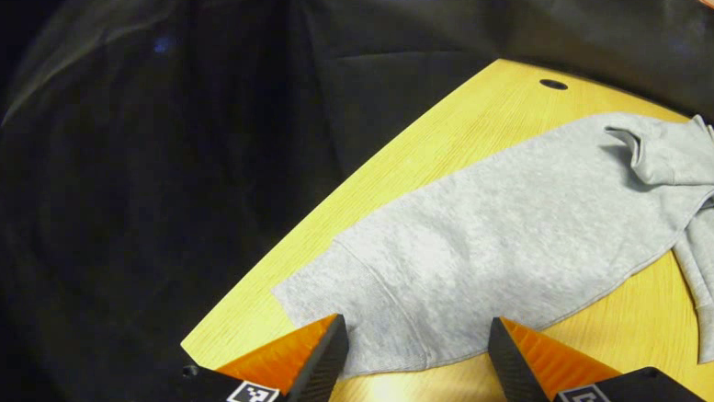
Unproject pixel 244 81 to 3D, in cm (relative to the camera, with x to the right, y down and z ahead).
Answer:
(-21.3, -23.9, 46.7)

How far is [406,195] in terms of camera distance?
221mm

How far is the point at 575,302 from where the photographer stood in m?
0.131

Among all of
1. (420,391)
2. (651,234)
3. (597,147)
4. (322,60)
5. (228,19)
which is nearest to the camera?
(420,391)

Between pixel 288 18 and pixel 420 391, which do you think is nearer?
pixel 420 391

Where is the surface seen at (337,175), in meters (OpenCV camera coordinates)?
(-0.054, -0.079, 0.797)

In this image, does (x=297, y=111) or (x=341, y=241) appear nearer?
(x=341, y=241)

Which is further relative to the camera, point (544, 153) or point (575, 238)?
point (544, 153)

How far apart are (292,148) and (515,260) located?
1.822 feet

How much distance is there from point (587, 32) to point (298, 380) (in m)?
0.717

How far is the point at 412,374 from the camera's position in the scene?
0.125 meters

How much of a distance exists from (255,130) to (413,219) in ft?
1.454

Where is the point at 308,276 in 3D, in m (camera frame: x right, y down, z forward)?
(-0.032, 0.052, 0.177)

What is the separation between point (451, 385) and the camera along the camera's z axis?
115 mm

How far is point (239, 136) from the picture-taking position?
50.4 cm

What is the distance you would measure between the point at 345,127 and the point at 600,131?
1.855ft

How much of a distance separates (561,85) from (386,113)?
0.398 m

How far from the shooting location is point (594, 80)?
1.411ft

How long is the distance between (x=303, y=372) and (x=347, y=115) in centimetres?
66.2

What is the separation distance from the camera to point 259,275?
0.607 ft

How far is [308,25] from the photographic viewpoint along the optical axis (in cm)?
52.0

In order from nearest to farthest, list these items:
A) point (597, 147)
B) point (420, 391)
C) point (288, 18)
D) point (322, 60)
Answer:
point (420, 391) < point (597, 147) < point (288, 18) < point (322, 60)

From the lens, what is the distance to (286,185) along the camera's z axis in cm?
64.5
